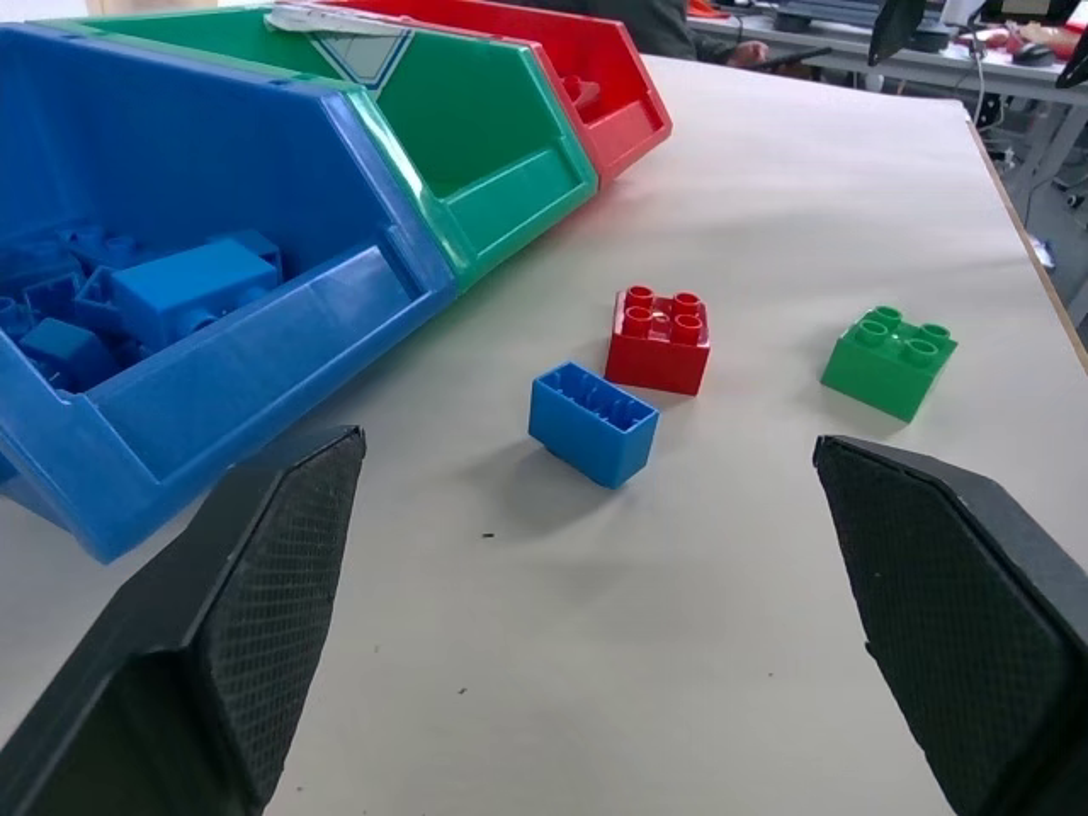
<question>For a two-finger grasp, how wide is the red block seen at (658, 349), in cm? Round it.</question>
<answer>3 cm.</answer>
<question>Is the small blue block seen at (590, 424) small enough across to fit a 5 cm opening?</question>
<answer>Yes.</answer>
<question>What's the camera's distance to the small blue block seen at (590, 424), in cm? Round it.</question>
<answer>17 cm.</answer>
